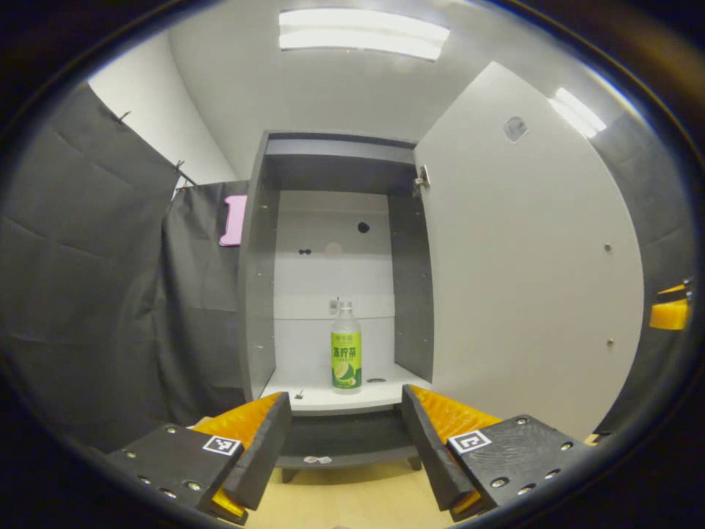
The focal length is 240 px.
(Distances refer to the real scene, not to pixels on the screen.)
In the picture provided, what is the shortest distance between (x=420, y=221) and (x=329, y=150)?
0.963 ft

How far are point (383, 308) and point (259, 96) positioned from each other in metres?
2.393

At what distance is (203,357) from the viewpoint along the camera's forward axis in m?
0.786

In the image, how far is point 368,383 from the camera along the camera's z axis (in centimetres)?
49.2

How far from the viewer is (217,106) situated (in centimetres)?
155.6

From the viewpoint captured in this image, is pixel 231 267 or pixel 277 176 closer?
pixel 277 176

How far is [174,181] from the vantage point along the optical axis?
1.068 metres

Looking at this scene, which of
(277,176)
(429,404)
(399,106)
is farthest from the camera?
(399,106)

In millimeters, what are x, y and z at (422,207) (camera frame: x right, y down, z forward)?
(169, -154, 528)

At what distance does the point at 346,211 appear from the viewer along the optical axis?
0.770 meters

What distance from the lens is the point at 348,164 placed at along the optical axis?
55.3 cm

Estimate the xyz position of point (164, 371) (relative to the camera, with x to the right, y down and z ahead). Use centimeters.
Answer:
(-85.7, 56.3, 70.3)

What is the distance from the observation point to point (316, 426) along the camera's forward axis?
517 millimetres

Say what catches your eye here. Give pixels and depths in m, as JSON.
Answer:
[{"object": "grey cabinet", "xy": [259, 294], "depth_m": 0.476}, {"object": "white shelf", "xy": [319, 400], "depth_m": 0.380}, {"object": "green label", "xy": [346, 348], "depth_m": 0.445}]

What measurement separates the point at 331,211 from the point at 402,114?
2037mm

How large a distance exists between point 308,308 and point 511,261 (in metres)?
0.547

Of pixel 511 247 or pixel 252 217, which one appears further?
pixel 252 217

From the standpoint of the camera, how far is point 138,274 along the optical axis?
0.732 m
